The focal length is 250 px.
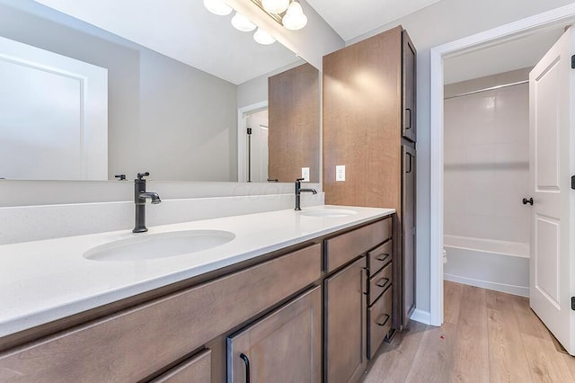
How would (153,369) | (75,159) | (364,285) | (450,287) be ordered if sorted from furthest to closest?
(450,287)
(364,285)
(75,159)
(153,369)

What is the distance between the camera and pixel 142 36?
99 centimetres

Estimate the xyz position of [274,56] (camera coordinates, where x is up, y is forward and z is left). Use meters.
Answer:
(0.86, 1.59, 0.08)

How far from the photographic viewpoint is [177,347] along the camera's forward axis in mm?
471

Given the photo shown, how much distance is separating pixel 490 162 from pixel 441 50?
1876 mm

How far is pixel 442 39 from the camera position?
1.78 metres

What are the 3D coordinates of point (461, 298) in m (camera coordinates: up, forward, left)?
(-0.93, 2.19, -1.52)

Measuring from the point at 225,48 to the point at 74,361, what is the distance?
137cm

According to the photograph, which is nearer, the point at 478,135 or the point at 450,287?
the point at 450,287

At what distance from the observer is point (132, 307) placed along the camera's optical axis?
1.39 ft

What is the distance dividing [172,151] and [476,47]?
6.63 feet

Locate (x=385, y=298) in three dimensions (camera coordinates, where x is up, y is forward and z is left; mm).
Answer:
(-636, 1480, -582)

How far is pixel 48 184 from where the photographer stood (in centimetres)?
78

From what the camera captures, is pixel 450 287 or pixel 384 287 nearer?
pixel 384 287

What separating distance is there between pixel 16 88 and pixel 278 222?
0.93 metres

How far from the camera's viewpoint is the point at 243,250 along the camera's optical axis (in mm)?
623

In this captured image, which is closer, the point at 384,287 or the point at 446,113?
the point at 384,287

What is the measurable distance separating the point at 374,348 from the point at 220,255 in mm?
1152

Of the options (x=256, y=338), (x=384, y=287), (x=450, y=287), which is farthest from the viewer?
(x=450, y=287)

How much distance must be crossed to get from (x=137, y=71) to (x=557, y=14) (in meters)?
2.22

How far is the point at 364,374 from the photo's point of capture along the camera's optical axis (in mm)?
1314

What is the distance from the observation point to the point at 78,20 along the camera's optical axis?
2.72 feet

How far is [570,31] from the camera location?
1.43 metres
